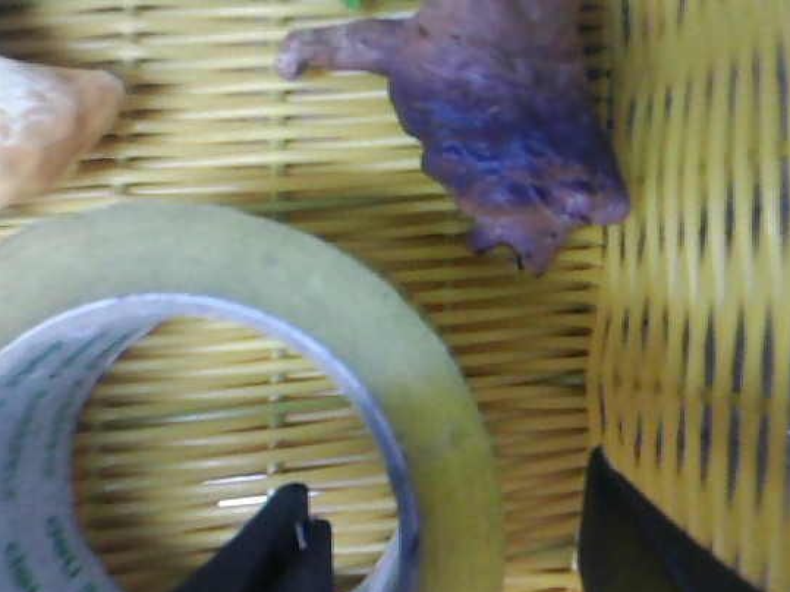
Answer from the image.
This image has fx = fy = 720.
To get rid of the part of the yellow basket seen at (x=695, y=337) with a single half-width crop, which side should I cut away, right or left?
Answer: Right
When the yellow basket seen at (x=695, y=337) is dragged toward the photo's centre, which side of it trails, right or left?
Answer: Right
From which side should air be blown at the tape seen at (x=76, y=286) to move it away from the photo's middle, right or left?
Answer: Right
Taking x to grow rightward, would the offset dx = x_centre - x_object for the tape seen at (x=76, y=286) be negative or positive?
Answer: Positive
